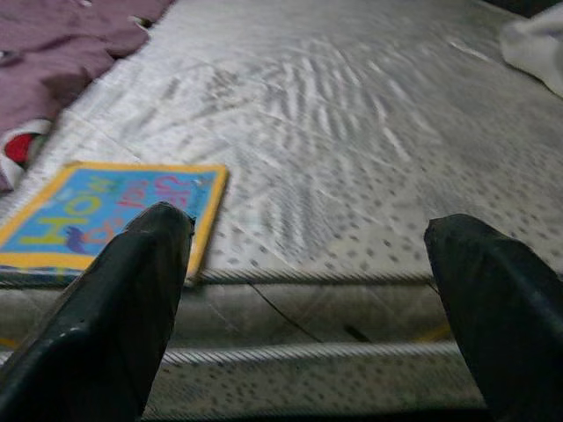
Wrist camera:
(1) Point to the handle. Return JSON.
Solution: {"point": null}
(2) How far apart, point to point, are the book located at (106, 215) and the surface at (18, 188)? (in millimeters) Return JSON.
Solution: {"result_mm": 133}
